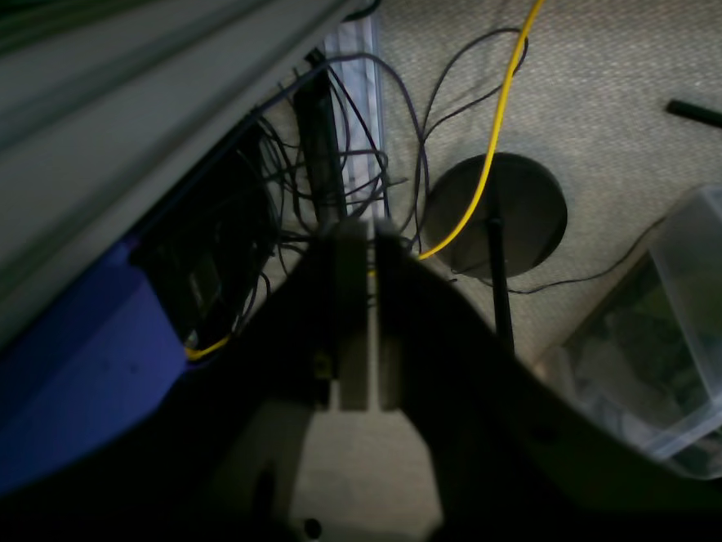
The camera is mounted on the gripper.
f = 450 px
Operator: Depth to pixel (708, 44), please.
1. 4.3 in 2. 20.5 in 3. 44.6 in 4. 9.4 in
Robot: 2
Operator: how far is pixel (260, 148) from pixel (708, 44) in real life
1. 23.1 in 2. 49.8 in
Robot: 1
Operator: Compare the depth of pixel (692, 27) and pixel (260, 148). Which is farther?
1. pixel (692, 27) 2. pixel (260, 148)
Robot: 2
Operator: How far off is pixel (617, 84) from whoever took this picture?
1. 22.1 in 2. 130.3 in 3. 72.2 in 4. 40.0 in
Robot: 1
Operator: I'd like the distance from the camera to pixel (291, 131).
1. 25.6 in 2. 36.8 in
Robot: 1
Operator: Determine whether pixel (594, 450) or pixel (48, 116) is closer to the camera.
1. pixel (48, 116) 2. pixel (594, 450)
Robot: 2
